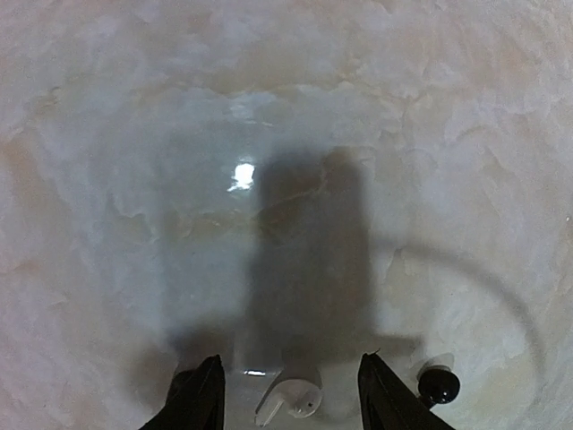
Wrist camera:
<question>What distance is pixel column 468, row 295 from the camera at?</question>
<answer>Roughly 0.111 meters.</answer>
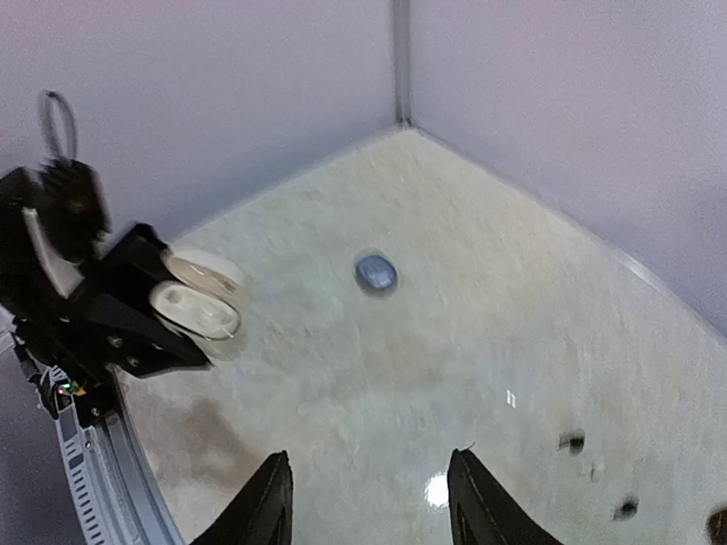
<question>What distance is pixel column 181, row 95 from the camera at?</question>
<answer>Roughly 0.535 meters.</answer>
